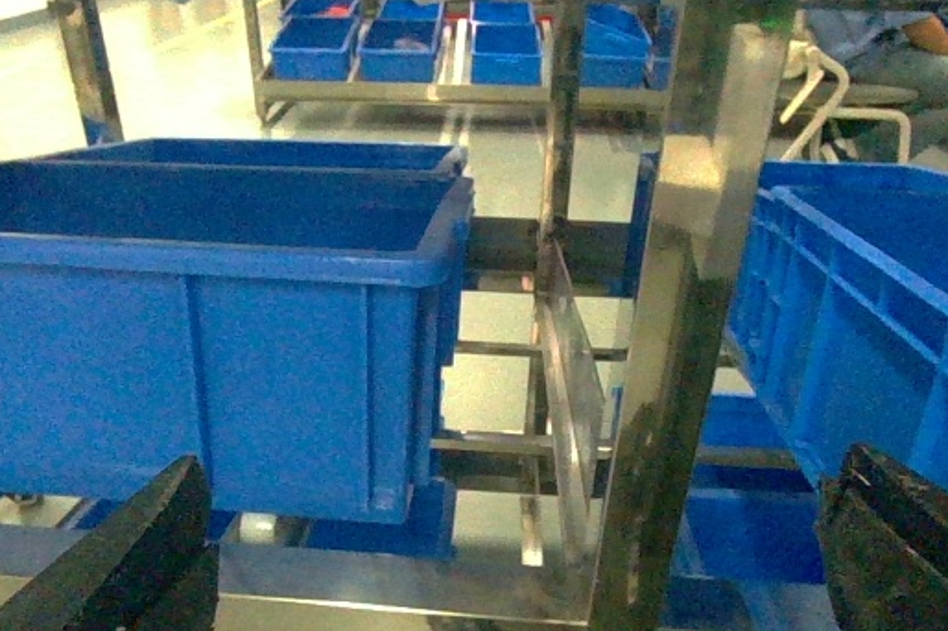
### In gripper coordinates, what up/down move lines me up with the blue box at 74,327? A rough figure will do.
16 centimetres down

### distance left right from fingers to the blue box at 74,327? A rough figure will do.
23 centimetres left

